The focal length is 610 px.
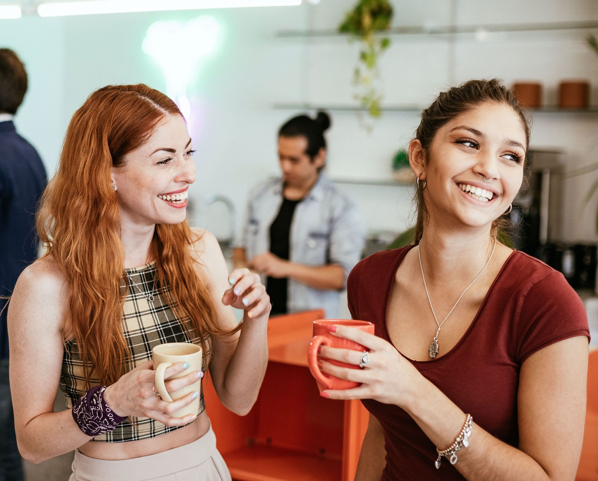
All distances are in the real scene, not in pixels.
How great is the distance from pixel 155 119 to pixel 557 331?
90 centimetres

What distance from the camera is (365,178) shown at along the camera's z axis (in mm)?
4617

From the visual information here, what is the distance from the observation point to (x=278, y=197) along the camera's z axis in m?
3.20

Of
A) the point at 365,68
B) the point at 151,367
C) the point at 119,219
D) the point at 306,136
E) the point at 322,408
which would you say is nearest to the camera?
the point at 151,367

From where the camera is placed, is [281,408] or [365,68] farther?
[365,68]

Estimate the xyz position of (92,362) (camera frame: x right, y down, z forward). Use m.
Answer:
(-0.43, 0.25, 1.25)

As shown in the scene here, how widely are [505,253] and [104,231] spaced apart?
855 mm

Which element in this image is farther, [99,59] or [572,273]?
[99,59]

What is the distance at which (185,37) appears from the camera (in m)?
5.05

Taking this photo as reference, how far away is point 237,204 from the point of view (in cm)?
502

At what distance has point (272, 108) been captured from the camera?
16.0 feet

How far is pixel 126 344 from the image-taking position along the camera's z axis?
1.29 meters

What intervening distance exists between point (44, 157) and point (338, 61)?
8.93ft

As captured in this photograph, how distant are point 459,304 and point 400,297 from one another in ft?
0.48

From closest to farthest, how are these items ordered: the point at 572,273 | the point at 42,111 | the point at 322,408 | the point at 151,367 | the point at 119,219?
the point at 151,367 < the point at 119,219 < the point at 322,408 < the point at 572,273 < the point at 42,111

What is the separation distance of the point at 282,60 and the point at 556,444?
4.22 m

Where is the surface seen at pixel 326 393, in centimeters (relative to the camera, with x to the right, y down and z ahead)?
(4, 23, 93)

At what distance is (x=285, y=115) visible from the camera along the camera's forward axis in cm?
483

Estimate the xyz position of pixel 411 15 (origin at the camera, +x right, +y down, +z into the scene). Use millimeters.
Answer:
(810, -1625, 4367)

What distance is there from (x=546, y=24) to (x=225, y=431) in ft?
11.4

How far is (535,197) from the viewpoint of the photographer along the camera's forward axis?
3896mm

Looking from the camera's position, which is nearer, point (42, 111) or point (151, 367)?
point (151, 367)

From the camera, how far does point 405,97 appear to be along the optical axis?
447cm
